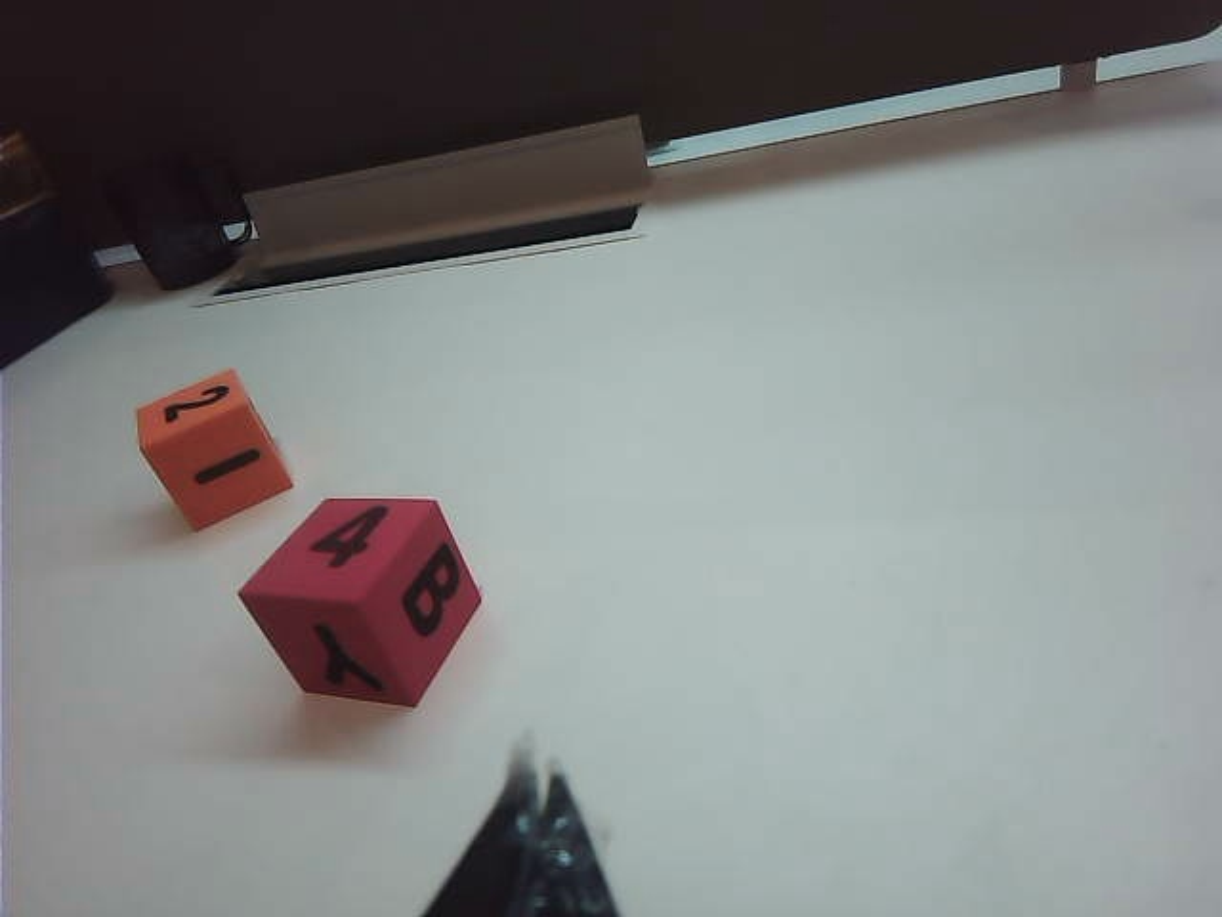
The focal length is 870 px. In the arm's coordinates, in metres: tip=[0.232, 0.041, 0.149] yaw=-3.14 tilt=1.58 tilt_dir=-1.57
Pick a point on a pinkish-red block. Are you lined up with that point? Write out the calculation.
Pinkish-red block: pixel (367, 597)
Where the gripper would land if lowered vertically: below the image
Gap right in the image ≈ -0.096 m
Gap up in the image ≈ 0.148 m
Image right, in the arm's axes = (cos(yaw), sin(yaw)) = (cos(-3.14), sin(-3.14)) = (-1.000, -0.002)
Image up, in the arm's axes = (-sin(yaw), cos(yaw)) = (0.002, -1.000)
Move = gap right × image right + gap up × image up = -0.096 × (-1.000, -0.002) + 0.148 × (0.002, -1.000) = (0.096, -0.148) m
Target = tip + move = (0.232, 0.041) + (0.096, -0.148) = (0.328, -0.107) m
Distance to move = √(0.096² + (-0.148)²) = 0.176 m
Lined up (within 0.02 m)? 0.176 ≥ 0.02, so no
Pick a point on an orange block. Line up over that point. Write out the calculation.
Orange block: pixel (205, 440)
Where the gripper would land if lowered vertically: below the image
Gap right in the image ≈ -0.219 m
Gap up in the image ≈ 0.289 m
Image right, in the arm's axes = (cos(yaw), sin(yaw)) = (cos(-3.14), sin(-3.14)) = (-1.000, -0.002)
Image up, in the arm's axes = (-sin(yaw), cos(yaw)) = (0.002, -1.000)
Move = gap right × image right + gap up × image up = -0.219 × (-1.000, -0.002) + 0.289 × (0.002, -1.000) = (0.220, -0.289) m
Target = tip + move = (0.232, 0.041) + (0.220, -0.289) = (0.452, -0.248) m
Distance to move = √(0.220² + (-0.289)²) = 0.363 m
Lined up to begin with (within 0.02 m)? 0.363 ≥ 0.02, so no
